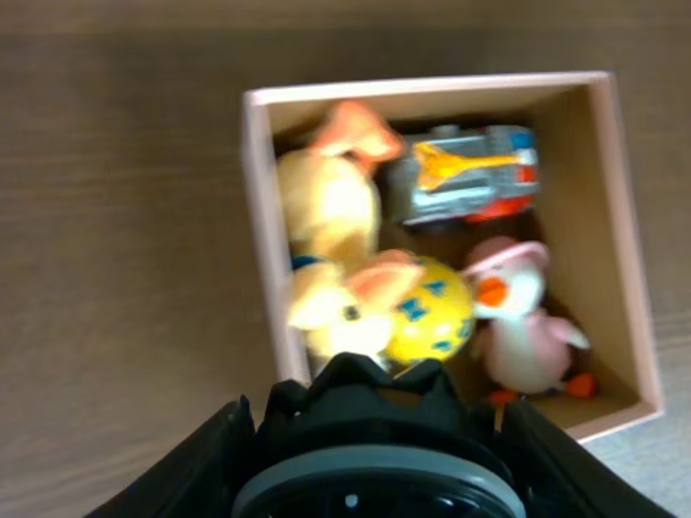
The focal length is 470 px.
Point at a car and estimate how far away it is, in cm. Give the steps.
Location: (484, 189)
Edges: (385, 177), (536, 170)
Size in the image = sqrt((536 - 385)**2 + (177 - 170)**2) = 151 px
Actual size ~ 8.5 cm
Depth = focal length * actual size / size in the image = 470 * 8.5 / 151 = 26.5 cm
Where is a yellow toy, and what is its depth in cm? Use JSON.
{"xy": [432, 318], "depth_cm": 25.0}
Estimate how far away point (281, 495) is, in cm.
7.0
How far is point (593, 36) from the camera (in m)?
0.377
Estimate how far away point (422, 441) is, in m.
0.074
